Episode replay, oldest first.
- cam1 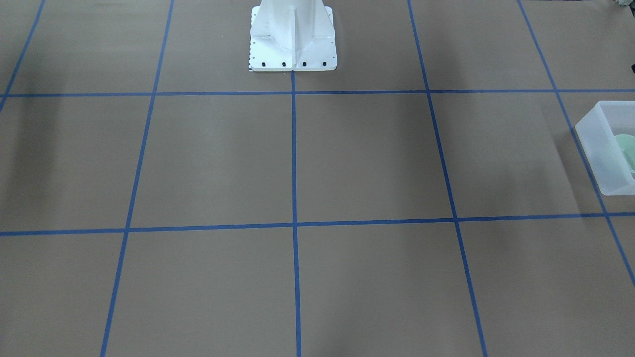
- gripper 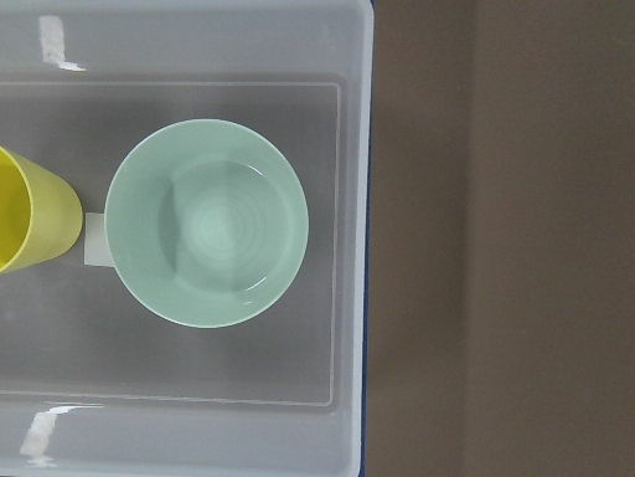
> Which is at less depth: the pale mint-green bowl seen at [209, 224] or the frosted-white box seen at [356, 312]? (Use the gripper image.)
The frosted-white box.
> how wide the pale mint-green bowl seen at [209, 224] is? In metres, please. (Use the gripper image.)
0.122 m.
